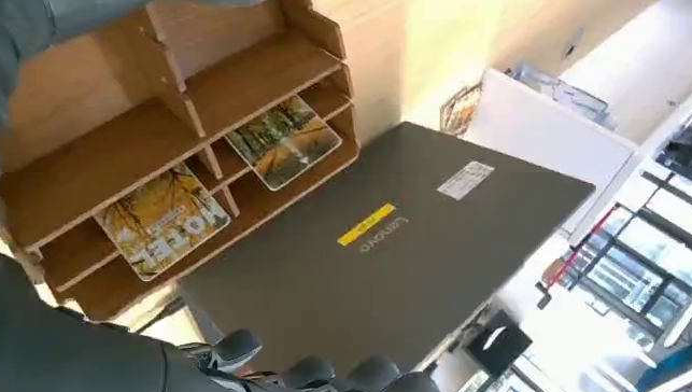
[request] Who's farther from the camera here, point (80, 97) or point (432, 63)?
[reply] point (432, 63)
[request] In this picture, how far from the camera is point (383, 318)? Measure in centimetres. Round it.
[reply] 37
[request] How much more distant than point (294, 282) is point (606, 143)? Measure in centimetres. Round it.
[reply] 19
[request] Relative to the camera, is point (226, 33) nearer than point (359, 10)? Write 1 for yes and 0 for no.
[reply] 1
